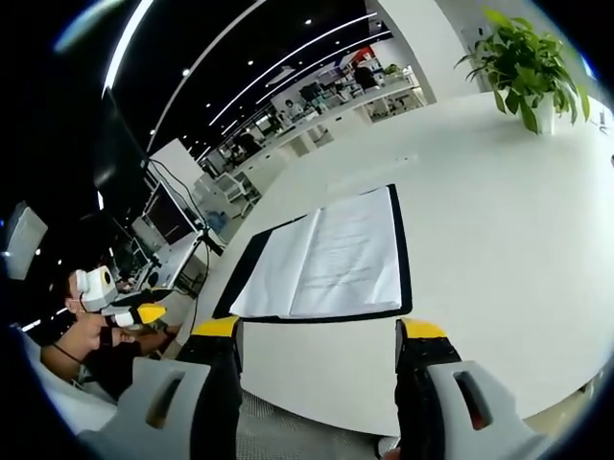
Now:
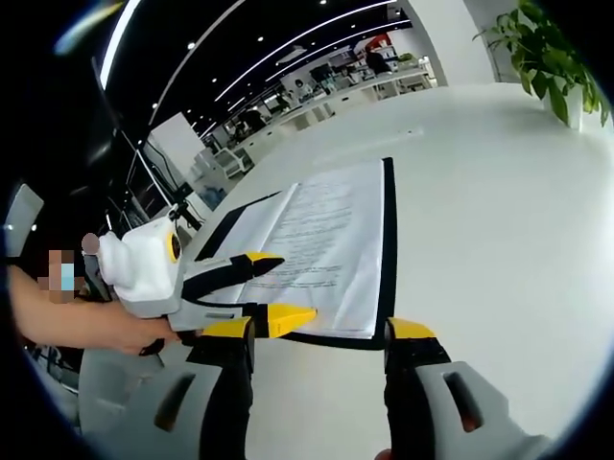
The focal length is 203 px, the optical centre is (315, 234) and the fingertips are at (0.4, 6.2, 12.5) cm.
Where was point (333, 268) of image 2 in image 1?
[365, 270]
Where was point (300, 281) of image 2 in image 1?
[342, 281]
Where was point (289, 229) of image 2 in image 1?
[323, 246]
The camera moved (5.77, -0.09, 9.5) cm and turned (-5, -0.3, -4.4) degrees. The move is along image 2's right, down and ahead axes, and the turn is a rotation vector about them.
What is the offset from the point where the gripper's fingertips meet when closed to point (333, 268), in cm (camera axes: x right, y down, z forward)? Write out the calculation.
Match in image 1: (365, 270)
Lens distortion: too large to triangulate
Depth by eye: about 20.9 cm
Right of the camera = (x - centre x) * depth / focal length = (333 - 315) * 20.9 / 203 = 1.9 cm
Down from the camera = (y - centre y) * depth / focal length = (268 - 234) * 20.9 / 203 = 3.5 cm
From the fingertips = (right, down, depth) - fingertips = (1.9, 3.5, 20.9) - (0.4, 6.2, 12.5) = (1.5, -2.7, 8.4) cm
Between the fingers? no
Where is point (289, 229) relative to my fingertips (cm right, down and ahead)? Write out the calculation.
Match in image 1: (323, 246)
Lens distortion: small
Without the rotation = (323, 246) rotated by (5, 0.3, 4.4) degrees = (324, 229)
Parallax in x = 324 - 289 = 35 px
Pixels from centre = 324 - 315 = 9 px
Depth = (focal length * move right - pixels from centre * move ahead) / parallax = (203 * 5.77 - 9 * 9.5) / 35 = (1171.31 - 85.5) / 35 = 1085.81 / 35 = 31.0 cm
Right of the camera = (x - centre x) * depth / focal length = (289 - 315) * 31.0 / 203 = -4.0 cm
Down from the camera = (y - centre y) * depth / focal length = (229 - 234) * 31.0 / 203 = -0.8 cm
From the fingertips = (right, down, depth) - fingertips = (-4.0, -0.8, 31.0) - (0.4, 6.2, 12.5) = (-4.4, -7.0, 18.5) cm
Between the fingers? no
